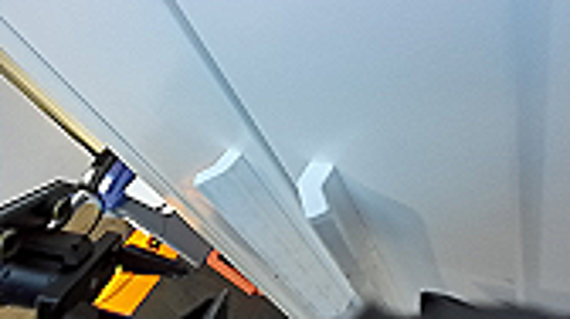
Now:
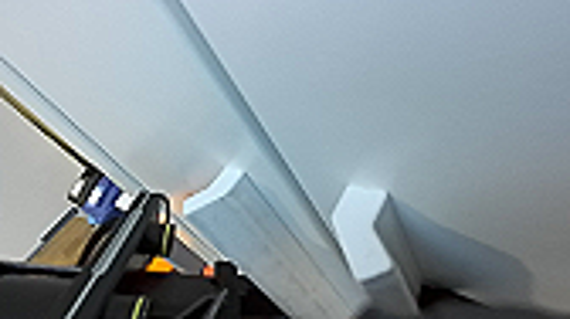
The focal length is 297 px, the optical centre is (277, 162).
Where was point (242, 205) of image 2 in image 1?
[239, 179]
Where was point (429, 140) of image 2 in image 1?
[348, 131]
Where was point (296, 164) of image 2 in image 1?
[278, 148]
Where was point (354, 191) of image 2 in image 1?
[314, 167]
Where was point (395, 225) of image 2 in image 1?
[341, 190]
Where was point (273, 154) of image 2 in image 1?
[261, 140]
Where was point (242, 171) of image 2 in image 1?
[240, 152]
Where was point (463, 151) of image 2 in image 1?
[366, 137]
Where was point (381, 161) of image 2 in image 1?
[327, 144]
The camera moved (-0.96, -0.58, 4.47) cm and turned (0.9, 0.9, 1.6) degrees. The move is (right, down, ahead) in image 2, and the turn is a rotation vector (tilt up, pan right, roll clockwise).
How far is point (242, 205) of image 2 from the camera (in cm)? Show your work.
Same point in image 1: (239, 179)
Lens distortion: small
Without the rotation = (239, 179) rotated by (-0.9, -0.9, -1.6) degrees = (235, 185)
Shift in y = 185 - 205 = -20 px
Pixels from centre = 185 - 162 = 23 px
Depth = (focal length × move down - pixels from centre × move ahead) / shift = (297 × (-0.58) - 23 × 4.47) / (-20) = (-172.26 - 102.81) / (-20) = -275.07 / (-20) = 13.8 cm
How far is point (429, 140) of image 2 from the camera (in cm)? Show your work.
Same point in image 1: (348, 131)
Lens distortion: small
Without the rotation = (348, 131) rotated by (-0.9, -0.9, -1.6) degrees = (342, 134)
Shift in x = 342 - 429 = -87 px
Pixels from centre = 342 - 277 = 65 px
Depth = (focal length × move right - pixels from centre × move ahead) / shift = (297 × (-0.96) - 65 × 4.47) / (-87) = (-285.12 - 290.55) / (-87) = -575.67 / (-87) = 6.6 cm
